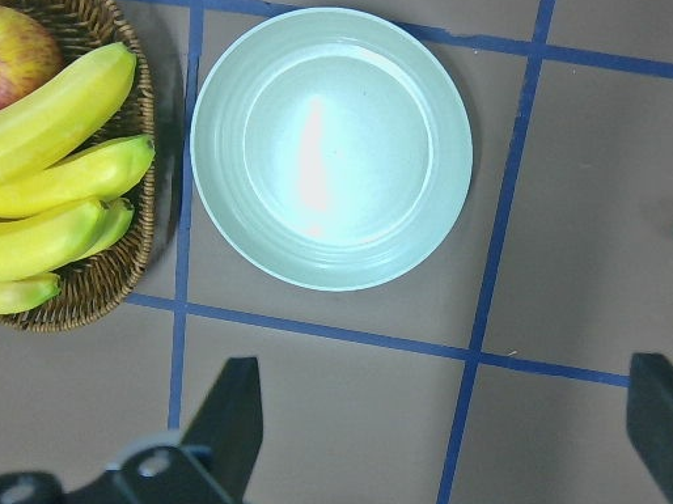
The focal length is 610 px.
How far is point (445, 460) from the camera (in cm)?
51.6
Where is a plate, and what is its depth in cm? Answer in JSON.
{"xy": [331, 148], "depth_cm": 44.2}
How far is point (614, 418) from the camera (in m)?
0.493
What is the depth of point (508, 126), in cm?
43.4
